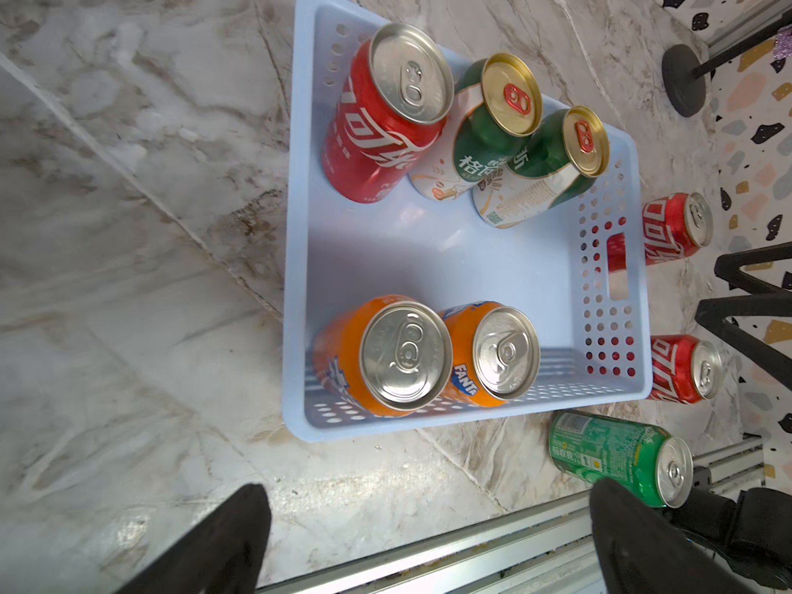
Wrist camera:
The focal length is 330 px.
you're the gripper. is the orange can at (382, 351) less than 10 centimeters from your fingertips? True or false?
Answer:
True.
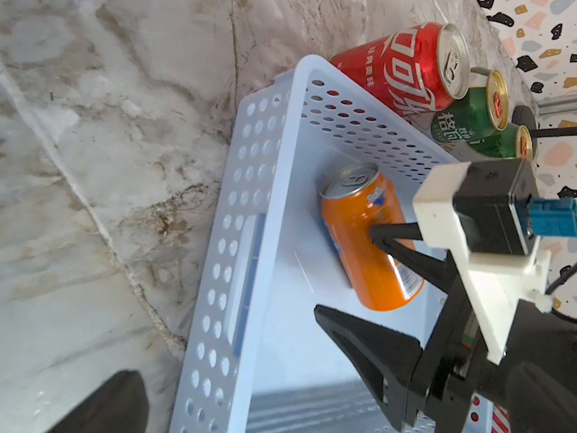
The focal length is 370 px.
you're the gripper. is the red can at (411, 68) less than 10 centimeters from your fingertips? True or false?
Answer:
False.
